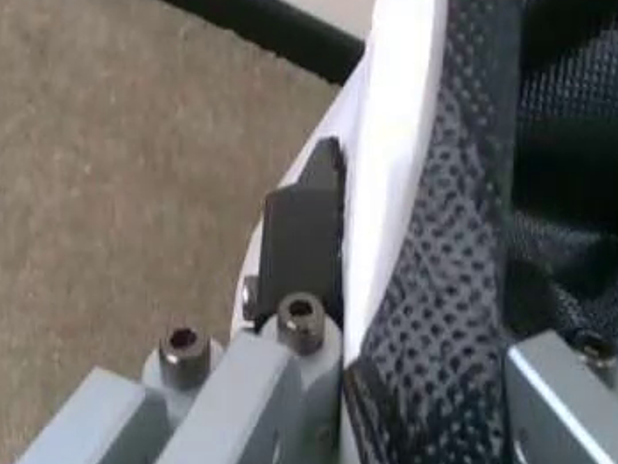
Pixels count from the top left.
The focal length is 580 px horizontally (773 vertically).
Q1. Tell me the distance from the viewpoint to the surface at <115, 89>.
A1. Approx. 19.3 in.

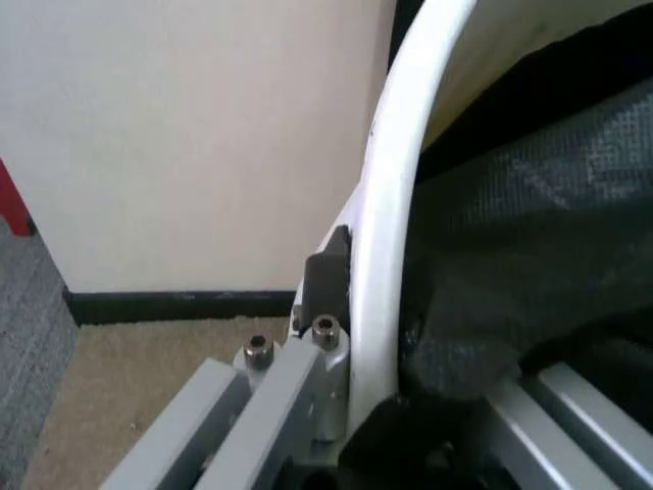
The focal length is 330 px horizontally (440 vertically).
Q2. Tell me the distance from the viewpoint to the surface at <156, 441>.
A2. Approx. 2.5 in.

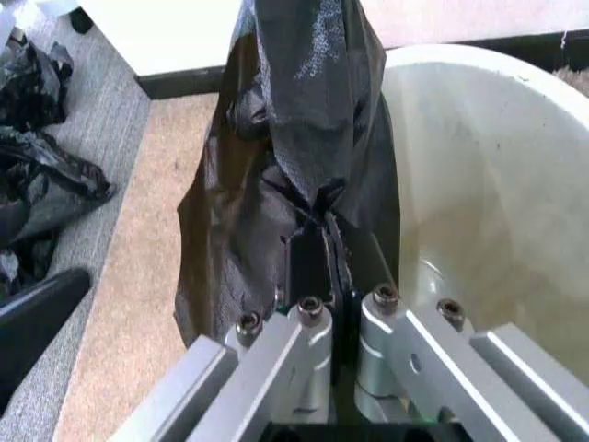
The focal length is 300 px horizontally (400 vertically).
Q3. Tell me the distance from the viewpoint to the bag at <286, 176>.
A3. Approx. 5.2 in.

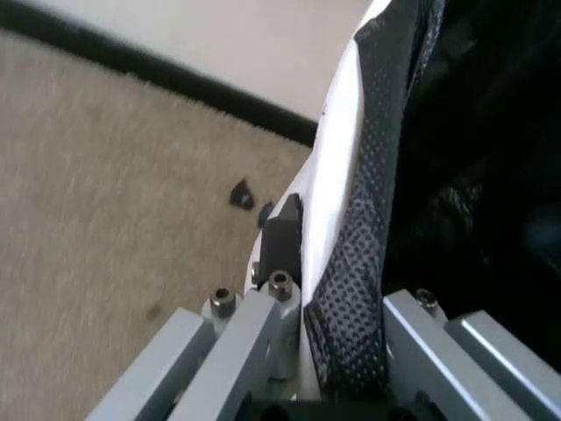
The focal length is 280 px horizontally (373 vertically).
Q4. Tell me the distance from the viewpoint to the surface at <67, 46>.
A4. Approx. 18.1 in.

